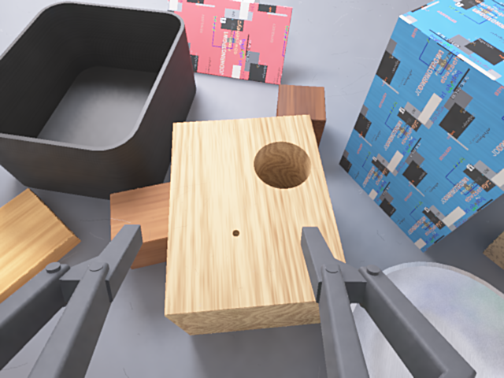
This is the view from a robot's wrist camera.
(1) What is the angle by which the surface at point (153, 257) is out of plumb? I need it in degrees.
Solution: Approx. 0 deg
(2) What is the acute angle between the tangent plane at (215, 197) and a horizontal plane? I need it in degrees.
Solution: Approx. 0 deg
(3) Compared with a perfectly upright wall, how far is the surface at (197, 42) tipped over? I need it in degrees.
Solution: Approx. 44 deg
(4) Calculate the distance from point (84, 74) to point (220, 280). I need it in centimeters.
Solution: Approx. 30 cm
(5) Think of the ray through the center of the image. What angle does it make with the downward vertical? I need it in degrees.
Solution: Approx. 31 deg
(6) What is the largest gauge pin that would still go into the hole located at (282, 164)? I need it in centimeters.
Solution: Approx. 4 cm
